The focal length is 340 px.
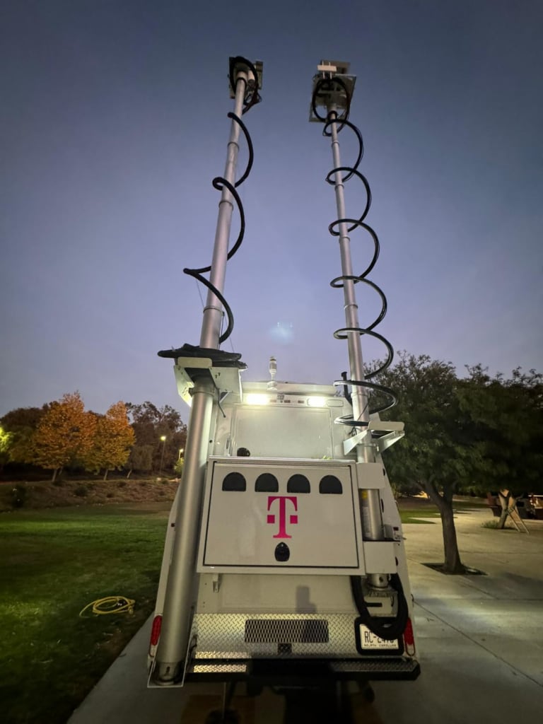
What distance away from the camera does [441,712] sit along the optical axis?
3389 millimetres

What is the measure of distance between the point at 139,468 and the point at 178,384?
164 feet

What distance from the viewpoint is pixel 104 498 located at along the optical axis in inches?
1099

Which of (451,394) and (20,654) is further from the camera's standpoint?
(451,394)

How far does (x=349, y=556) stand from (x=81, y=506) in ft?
89.3

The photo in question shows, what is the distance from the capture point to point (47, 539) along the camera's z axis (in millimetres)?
12117

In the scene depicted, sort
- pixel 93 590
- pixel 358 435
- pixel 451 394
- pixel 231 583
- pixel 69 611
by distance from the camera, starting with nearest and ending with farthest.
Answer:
pixel 231 583, pixel 358 435, pixel 69 611, pixel 93 590, pixel 451 394

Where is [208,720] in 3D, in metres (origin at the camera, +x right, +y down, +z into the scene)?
(-0.58, 3.34, 3.17)

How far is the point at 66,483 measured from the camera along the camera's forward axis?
27.5 meters

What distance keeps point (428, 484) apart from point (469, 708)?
648 centimetres

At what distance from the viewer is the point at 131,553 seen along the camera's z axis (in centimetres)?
1073

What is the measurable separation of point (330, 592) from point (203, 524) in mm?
1380

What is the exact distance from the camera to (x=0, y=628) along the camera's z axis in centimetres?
517

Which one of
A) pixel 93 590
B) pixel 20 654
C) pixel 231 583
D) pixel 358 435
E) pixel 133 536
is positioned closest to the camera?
pixel 231 583

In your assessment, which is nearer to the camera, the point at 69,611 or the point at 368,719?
the point at 368,719

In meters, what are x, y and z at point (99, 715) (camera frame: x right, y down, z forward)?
(-1.63, 3.35, 3.22)

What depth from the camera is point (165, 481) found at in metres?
37.2

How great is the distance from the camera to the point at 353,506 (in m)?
3.25

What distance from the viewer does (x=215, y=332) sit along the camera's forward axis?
3822mm

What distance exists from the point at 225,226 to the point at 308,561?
3.94m

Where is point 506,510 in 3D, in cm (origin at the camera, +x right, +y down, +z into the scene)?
(1327, 836, 1922)

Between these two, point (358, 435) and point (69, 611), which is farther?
point (69, 611)

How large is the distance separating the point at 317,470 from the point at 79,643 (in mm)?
4536
